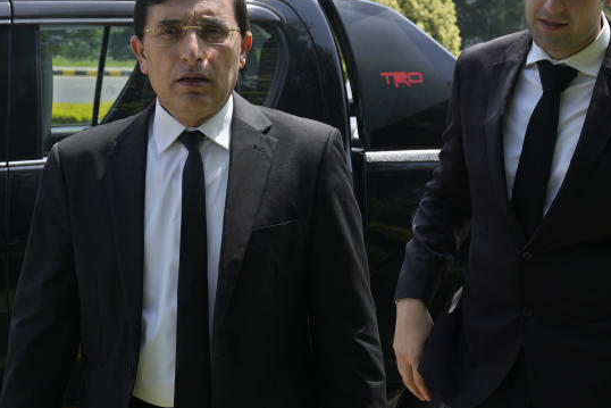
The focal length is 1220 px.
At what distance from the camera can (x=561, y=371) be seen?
246cm

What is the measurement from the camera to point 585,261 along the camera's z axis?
245 centimetres

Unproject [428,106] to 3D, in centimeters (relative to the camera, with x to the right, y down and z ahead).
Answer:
(38, -30, 382)

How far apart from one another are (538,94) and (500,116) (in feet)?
0.31

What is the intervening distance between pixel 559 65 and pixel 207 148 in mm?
774

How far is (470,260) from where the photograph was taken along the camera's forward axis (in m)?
2.64

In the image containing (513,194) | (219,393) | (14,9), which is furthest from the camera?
(14,9)

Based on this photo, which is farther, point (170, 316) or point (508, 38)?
point (508, 38)

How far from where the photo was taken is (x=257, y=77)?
3.77 m

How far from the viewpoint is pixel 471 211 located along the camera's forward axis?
2.76 m

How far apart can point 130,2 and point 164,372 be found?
185 centimetres

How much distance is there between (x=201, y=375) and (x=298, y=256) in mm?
277

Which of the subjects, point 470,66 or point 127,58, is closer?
point 470,66

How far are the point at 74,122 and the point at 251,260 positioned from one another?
69.2 inches

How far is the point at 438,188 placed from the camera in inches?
110

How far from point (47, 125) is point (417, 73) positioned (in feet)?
3.78

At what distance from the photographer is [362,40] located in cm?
383

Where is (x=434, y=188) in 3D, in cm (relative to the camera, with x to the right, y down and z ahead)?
(30, -4, 282)

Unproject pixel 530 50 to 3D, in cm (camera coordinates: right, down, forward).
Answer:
(47, -32, 260)

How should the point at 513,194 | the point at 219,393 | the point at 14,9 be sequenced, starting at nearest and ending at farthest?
1. the point at 219,393
2. the point at 513,194
3. the point at 14,9

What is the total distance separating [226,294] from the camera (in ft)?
6.86

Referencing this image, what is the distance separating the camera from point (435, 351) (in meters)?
2.68

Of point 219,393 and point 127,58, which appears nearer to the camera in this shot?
point 219,393
